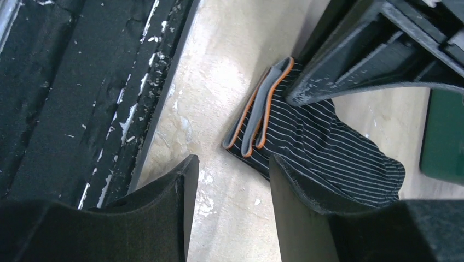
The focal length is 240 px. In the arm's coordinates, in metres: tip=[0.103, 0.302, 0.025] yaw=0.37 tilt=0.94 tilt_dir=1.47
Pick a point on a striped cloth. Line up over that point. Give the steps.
Striped cloth: at (300, 133)
Spot straight below the gripper: (215, 153)
Offset right in the image ≈ 0.061 m
Offset up in the image ≈ 0.014 m
Image right, in the arm's axes = (cos(yaw), sin(yaw)) = (cos(0.37), sin(0.37)) = (0.932, 0.362)
Image up, in the arm's axes = (-sin(yaw), cos(yaw)) = (-0.362, 0.932)
Move = offset right * image right + offset up * image up = 0.061 * (0.932, 0.362) + 0.014 * (-0.362, 0.932) = (0.052, 0.035) m
Goal = tip + move = (0.103, 0.302) + (0.052, 0.035) = (0.155, 0.337) m
Length of the move = sqrt(0.052^2 + 0.035^2) = 0.063 m
Lined up already (within 0.02 m)? 0.063 >= 0.02, so no
